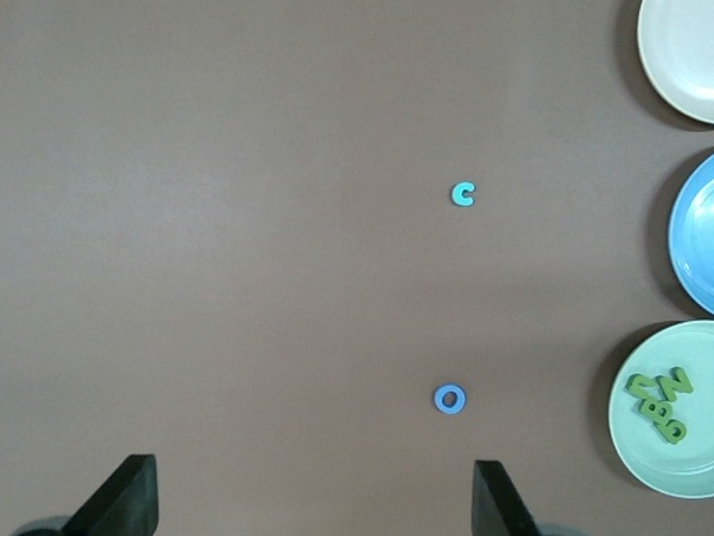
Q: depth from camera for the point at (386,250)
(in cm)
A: 58.6
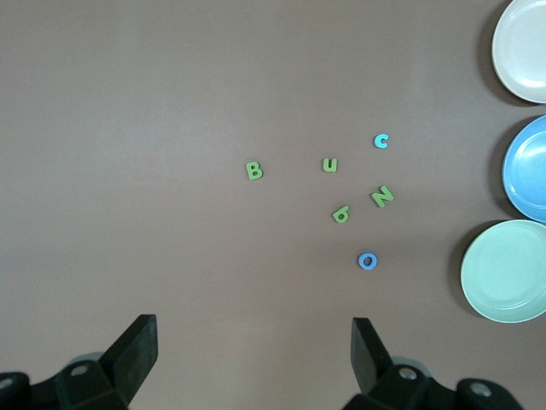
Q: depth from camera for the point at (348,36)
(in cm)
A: 58.0
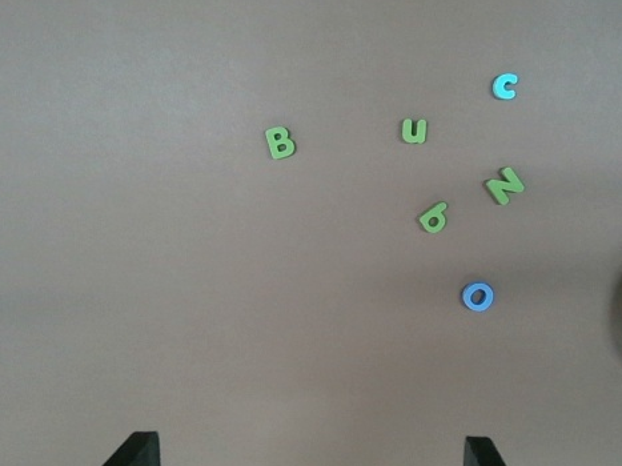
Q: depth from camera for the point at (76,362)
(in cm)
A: 60.6
